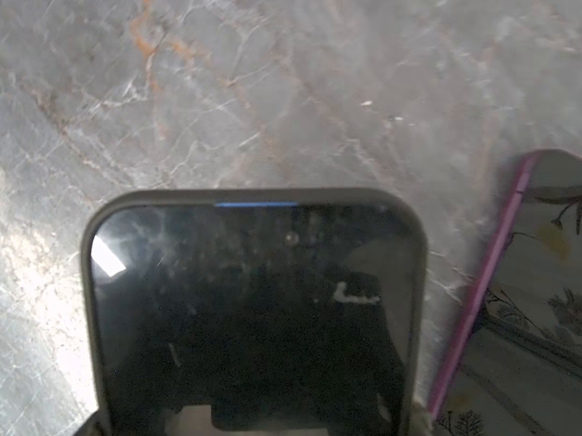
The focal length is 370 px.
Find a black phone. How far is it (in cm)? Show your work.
Position in the image: (252, 296)
Endpoints: (94, 374), (409, 374)
Apparent size = 409 - 94 = 315 px
Real size ~ 7.4 cm
Distance from the camera = focal length * real size / apparent size = 370 * 7.4 / 315 = 8.7 cm
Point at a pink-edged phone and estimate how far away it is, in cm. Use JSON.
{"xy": [554, 305], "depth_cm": 16.6}
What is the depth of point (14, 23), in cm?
16.2
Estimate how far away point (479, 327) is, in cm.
16.6
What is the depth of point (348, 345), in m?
0.09
